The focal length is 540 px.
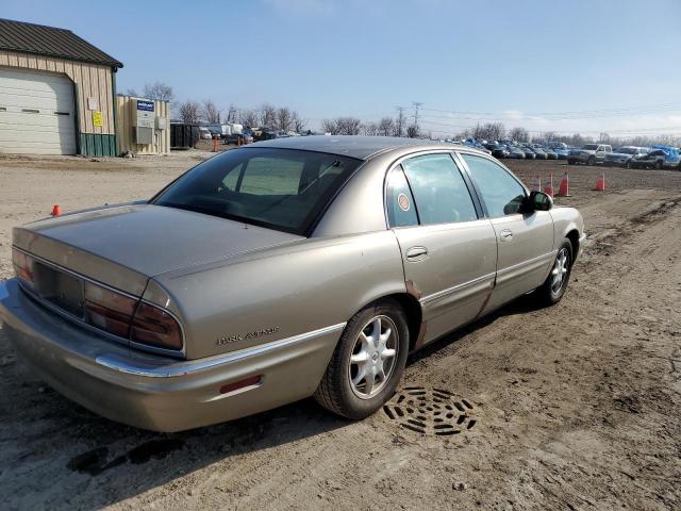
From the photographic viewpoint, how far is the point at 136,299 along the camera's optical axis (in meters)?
2.30

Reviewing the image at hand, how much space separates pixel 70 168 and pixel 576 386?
55.9 ft

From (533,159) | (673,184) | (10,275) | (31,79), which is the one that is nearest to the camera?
(10,275)

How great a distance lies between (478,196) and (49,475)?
10.6 ft

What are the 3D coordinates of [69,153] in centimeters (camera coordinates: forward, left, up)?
(2158, 1073, 403)

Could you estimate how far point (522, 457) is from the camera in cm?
291

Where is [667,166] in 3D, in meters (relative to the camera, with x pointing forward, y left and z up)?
(41.00, -24.64, 6.69)

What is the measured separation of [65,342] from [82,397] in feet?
0.86

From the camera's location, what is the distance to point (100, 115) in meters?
22.0

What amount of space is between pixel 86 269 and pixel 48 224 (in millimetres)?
727

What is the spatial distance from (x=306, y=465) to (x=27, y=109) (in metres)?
21.7

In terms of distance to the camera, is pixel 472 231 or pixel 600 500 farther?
pixel 472 231

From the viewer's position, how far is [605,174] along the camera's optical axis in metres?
30.9

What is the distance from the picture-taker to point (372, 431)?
3.09 metres

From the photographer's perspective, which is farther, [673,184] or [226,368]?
[673,184]

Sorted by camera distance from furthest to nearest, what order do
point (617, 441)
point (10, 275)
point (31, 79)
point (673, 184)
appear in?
1. point (673, 184)
2. point (31, 79)
3. point (10, 275)
4. point (617, 441)

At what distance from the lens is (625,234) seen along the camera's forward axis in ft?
32.6

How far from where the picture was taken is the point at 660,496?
2637 mm

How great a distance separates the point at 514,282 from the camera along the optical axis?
14.6 ft

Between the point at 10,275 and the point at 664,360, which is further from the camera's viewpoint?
the point at 10,275

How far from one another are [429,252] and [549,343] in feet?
6.09

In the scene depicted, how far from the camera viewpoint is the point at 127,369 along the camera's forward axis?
2244 mm

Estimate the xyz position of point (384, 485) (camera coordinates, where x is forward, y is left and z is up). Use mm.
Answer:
(2607, -211, -1103)
